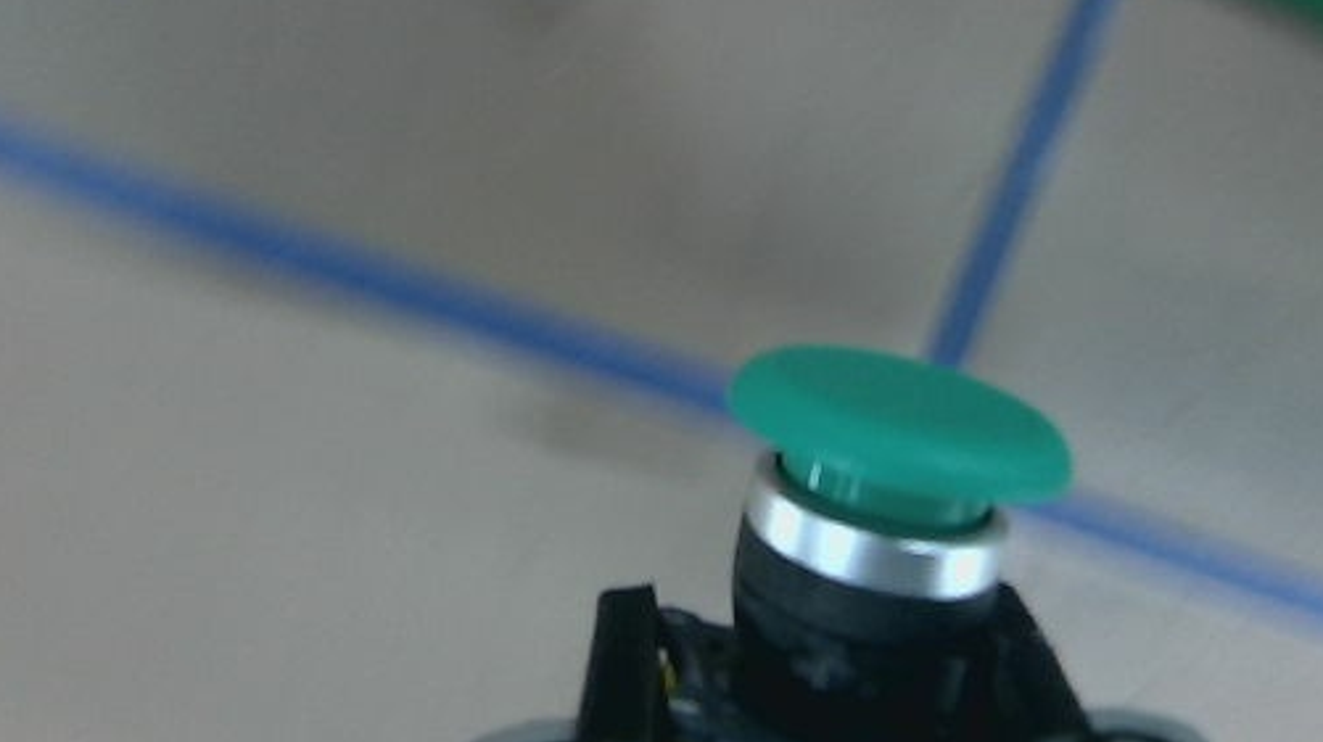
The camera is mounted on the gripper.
How long is the green cap at <899, 442>, as best you can tell?

approx. 4.0 cm

Give the depth of the green cap at <899, 442> relative to the camera.

approx. 13.6 cm

